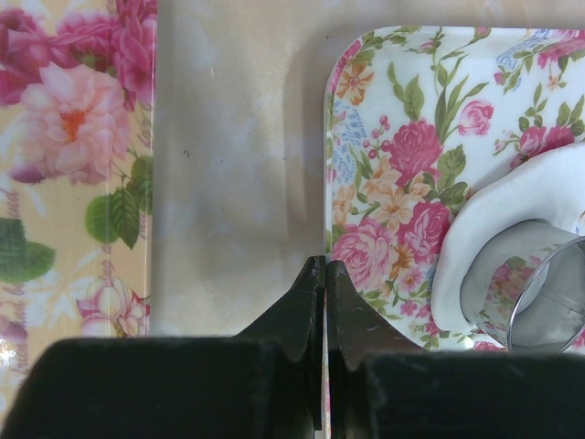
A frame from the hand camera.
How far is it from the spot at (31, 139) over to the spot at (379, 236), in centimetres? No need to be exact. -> That's roughly 12 cm.
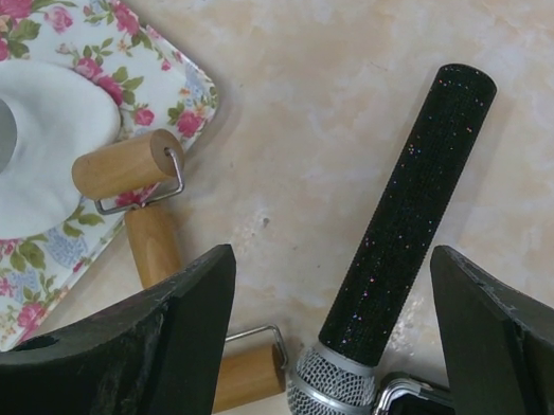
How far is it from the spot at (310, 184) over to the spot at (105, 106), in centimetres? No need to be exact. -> That's roughly 14 cm.
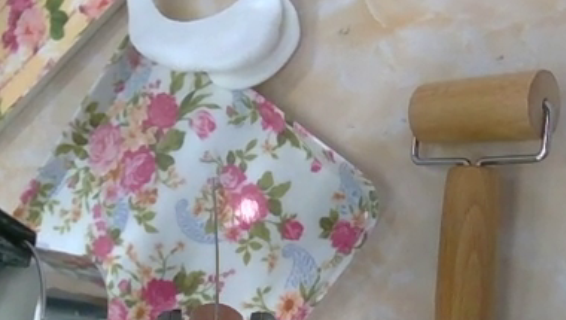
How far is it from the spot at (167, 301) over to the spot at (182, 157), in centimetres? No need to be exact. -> That's roughly 9 cm.
